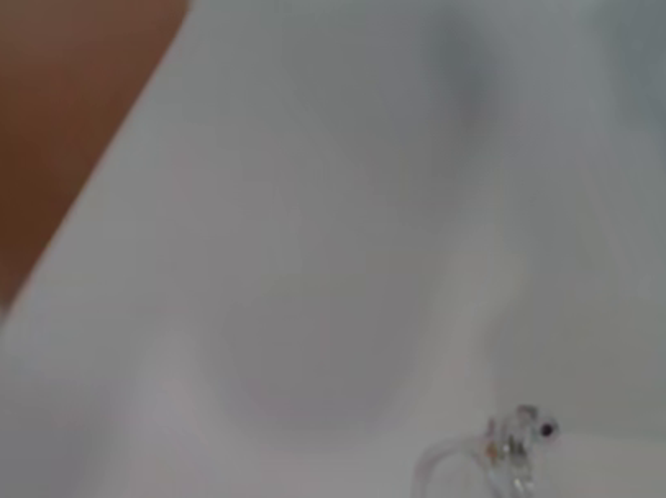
How much deeper does the surface at x=658, y=307 sit in the image than the surface at x=153, y=461, in millimetres?
=> 50 mm
Length of the straight line joining the surface at x=376, y=493 and the surface at x=465, y=434, in millimetres?
=> 33 mm
Give me the range from the camera to the surface at x=430, y=433. Measure in millimetres.
=> 307 mm
How far is the surface at x=465, y=434 from where the picture was taken, in millimetres?
=> 307 mm
Camera-to-surface at x=625, y=397 range, in millimetres?
=> 323 mm
How far does the camera sit from the surface at x=376, y=493, in millimetres?
=> 297 mm
How far into the scene is the surface at x=251, y=256, counting from the camera, in millimetres?
=> 320 mm
